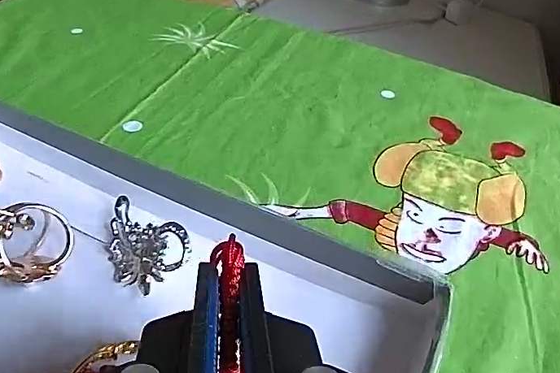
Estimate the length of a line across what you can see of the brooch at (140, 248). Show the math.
True size ≈ 3.3 cm
Edges: (122, 284), (154, 223)
Size in the image = √((154 − 122)² + (284 − 223)²) = 69 px
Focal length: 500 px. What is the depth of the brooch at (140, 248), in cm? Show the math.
Depth = focal length × true size / size in the image = 500 × 3.3 / 69 = 23.9 cm
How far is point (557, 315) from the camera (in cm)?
20.8
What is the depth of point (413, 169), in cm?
29.6
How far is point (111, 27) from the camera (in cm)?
43.7
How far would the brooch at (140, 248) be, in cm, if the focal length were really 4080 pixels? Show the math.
Depth = focal length × true size / size in the image = 4080 × 3.3 / 69 = 195.1 cm
